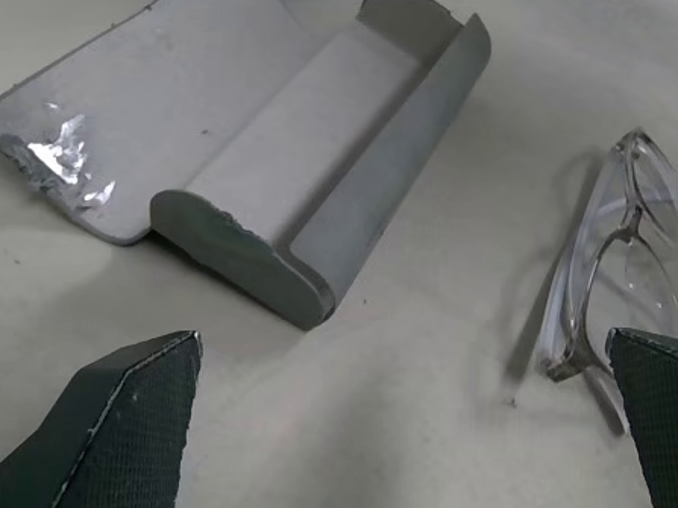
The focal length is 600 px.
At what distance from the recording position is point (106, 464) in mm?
65

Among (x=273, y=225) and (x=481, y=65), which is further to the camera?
(x=481, y=65)

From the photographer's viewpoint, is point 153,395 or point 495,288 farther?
point 495,288

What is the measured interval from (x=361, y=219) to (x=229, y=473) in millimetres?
84

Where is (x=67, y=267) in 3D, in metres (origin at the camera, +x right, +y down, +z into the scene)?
(-0.079, 0.004, 0.174)

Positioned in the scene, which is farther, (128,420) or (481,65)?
(481,65)

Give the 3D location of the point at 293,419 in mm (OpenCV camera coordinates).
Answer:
(-12, 45, 158)

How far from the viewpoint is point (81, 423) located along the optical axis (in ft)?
0.213

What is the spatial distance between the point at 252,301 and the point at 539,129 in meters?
0.152

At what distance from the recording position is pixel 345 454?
0.154 m

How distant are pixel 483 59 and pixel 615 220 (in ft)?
0.284

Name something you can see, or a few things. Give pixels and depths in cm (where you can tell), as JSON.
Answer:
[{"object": "wire-framed glasses", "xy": [612, 258]}, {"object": "grey case", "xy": [278, 143], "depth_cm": 20.8}]

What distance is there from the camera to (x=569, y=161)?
247 millimetres

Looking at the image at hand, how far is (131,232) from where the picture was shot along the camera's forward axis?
17.9 centimetres

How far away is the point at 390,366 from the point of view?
17.3 cm

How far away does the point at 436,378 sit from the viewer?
173mm

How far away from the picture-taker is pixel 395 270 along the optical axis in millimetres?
195

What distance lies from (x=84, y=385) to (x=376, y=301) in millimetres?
121
